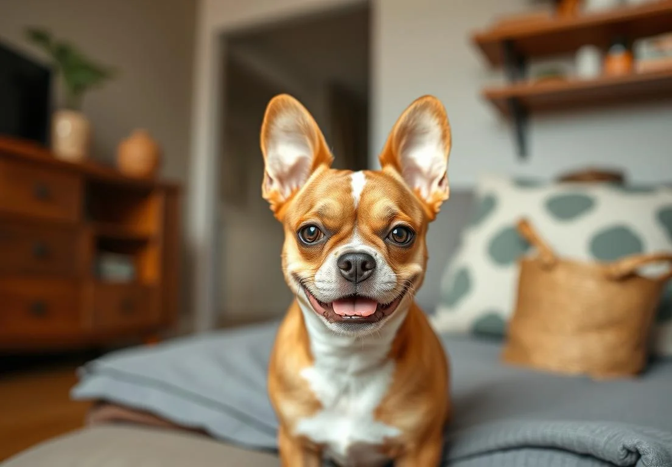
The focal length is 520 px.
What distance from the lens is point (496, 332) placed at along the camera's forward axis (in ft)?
4.23

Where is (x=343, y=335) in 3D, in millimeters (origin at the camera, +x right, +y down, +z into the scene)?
(8, 106, 540)

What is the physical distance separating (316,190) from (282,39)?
160 inches

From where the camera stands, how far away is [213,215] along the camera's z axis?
3.49 m

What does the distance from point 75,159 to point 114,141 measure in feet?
2.48

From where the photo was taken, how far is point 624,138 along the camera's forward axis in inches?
84.4

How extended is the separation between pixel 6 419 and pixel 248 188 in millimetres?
3507

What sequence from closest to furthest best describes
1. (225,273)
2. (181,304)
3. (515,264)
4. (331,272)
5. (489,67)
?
(331,272) < (515,264) < (489,67) < (181,304) < (225,273)

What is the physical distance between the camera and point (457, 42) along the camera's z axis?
101 inches

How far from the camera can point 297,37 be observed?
14.0ft

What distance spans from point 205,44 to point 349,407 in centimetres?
349

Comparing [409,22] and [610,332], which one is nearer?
[610,332]

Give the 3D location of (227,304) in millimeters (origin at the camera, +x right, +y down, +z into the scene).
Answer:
(-992, 653, 4750)

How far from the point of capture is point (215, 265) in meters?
3.47

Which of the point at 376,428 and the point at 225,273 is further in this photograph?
the point at 225,273

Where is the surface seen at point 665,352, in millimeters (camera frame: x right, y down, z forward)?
(712, 258, 1126)

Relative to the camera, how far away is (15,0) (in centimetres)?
229

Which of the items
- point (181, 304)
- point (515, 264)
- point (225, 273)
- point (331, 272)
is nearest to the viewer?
point (331, 272)

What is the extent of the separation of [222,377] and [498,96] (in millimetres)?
1554

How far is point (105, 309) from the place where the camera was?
2268 millimetres

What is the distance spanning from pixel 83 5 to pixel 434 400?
2894mm

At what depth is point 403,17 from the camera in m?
2.73

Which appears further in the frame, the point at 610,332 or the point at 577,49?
the point at 577,49
